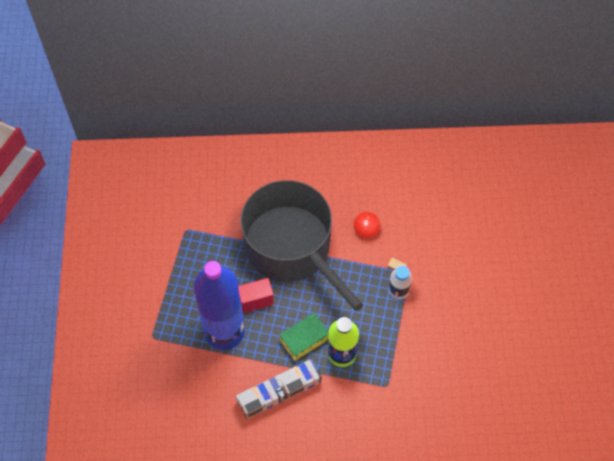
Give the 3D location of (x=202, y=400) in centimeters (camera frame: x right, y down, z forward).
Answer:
(-21.9, 35.7, 211.8)

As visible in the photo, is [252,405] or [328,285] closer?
[252,405]

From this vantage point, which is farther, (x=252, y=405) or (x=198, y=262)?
(x=198, y=262)

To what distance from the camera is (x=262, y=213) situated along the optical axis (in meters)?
2.318

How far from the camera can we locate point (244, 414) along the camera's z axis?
2.088 metres

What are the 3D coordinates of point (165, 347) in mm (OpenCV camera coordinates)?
(-306, 252, 2174)

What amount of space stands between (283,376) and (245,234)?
0.347m

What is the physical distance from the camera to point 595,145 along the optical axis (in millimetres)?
2416

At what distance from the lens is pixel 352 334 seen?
6.713ft

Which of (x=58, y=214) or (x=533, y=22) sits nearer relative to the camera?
(x=533, y=22)

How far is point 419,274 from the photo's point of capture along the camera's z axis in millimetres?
2255

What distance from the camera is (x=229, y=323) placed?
2053mm

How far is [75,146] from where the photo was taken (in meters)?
2.417

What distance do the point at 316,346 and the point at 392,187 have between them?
441 mm

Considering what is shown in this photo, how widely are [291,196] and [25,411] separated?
129.8cm

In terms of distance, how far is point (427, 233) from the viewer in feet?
7.558

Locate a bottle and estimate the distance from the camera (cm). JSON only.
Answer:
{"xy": [400, 282], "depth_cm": 216.1}

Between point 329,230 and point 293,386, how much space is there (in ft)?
1.132
